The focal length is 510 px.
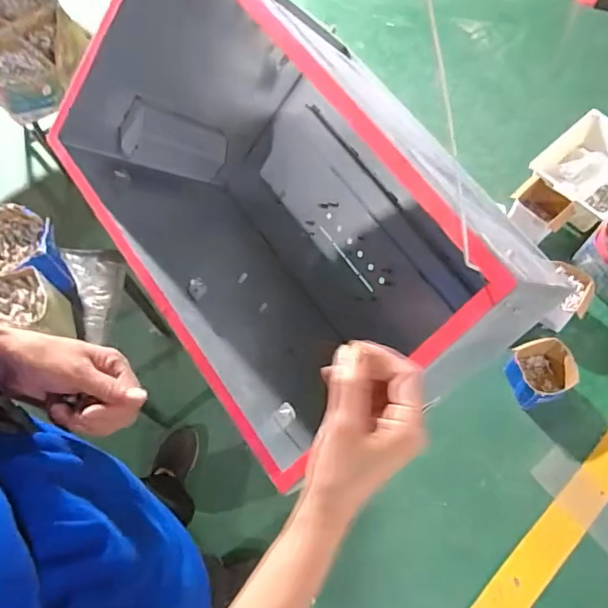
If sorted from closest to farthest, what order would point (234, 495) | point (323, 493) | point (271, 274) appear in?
point (323, 493) → point (271, 274) → point (234, 495)

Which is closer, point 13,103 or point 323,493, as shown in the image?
point 323,493

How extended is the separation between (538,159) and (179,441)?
137.5 cm

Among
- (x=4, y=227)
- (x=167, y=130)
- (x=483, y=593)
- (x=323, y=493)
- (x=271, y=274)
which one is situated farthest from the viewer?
(x=483, y=593)

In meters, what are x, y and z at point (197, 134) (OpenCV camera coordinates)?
(-0.148, -0.238, 0.783)

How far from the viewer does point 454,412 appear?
4.471ft

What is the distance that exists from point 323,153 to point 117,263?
1.608 ft

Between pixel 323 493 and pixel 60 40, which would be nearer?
pixel 323 493

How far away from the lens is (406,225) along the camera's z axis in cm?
74.8

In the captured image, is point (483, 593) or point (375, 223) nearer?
point (375, 223)

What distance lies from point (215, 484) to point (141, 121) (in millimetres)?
927

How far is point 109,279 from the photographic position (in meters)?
1.057

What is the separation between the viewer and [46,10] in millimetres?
1390

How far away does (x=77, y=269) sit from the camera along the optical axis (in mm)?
1059

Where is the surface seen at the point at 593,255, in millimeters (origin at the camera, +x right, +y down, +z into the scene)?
(830, -140, 1412)

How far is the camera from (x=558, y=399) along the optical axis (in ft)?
4.396

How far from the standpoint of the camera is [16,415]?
1.164 feet

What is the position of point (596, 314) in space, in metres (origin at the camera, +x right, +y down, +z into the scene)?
(0.859, 0.031, 1.429)

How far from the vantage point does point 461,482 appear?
4.202 ft

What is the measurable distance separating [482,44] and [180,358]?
165.4 centimetres

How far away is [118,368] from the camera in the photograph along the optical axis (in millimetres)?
439

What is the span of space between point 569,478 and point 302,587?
115.0cm

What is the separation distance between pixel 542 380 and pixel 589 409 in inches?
6.00
